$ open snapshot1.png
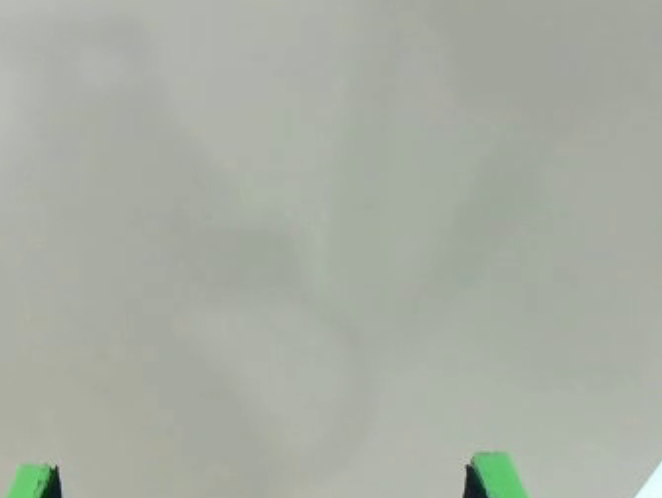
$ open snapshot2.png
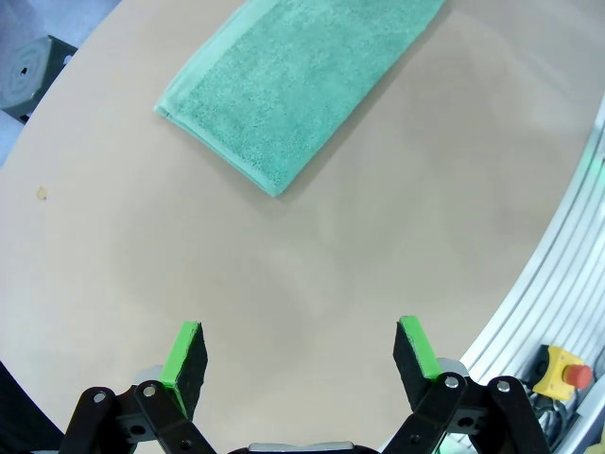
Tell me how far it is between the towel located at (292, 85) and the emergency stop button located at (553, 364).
0.539 m
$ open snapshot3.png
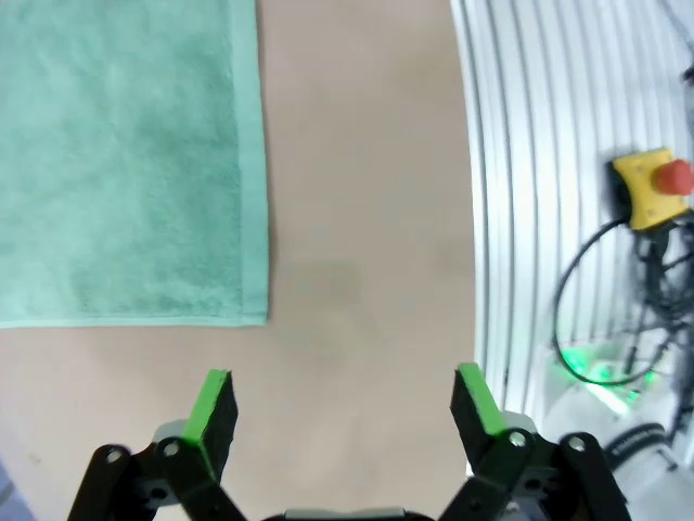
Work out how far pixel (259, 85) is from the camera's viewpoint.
0.240 m
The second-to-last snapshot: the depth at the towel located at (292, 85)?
0.323 m
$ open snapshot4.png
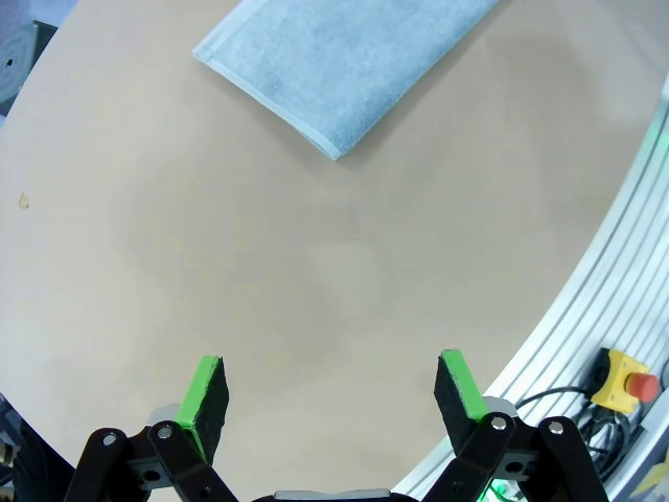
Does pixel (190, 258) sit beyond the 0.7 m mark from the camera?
nope
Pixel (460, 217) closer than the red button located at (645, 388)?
yep
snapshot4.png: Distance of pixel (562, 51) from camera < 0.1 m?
nope
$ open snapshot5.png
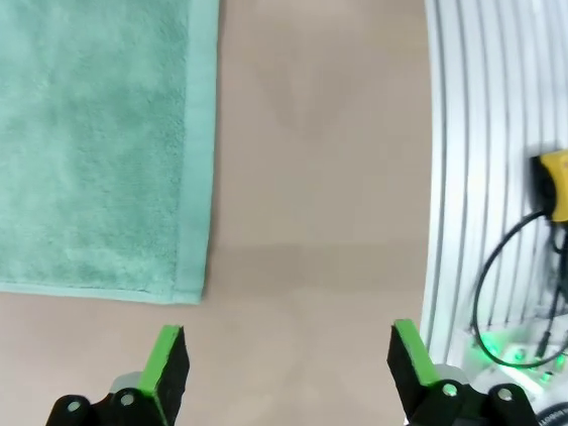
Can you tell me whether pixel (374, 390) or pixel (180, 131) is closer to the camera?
pixel (180, 131)
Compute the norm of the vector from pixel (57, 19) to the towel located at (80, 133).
0.086 m
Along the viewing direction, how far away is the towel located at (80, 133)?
0.204 m
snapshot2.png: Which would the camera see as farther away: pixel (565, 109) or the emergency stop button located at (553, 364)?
the emergency stop button located at (553, 364)
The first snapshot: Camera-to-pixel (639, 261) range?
0.341 m
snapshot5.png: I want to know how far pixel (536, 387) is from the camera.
0.328 m
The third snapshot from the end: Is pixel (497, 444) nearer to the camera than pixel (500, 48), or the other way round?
pixel (497, 444)
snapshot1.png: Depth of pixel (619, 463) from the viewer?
0.334 m
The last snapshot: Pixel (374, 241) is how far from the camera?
0.228 m
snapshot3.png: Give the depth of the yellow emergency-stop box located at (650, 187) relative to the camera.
0.318 m
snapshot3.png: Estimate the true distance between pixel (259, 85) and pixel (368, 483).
0.332 m
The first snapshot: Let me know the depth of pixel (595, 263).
0.339 m
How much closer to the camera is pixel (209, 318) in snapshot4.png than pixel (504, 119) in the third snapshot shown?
0.048 m
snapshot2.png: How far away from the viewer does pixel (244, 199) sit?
0.330 m
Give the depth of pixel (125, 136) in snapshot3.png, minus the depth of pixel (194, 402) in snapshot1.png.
-0.073 m
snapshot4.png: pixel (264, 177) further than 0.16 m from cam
yep
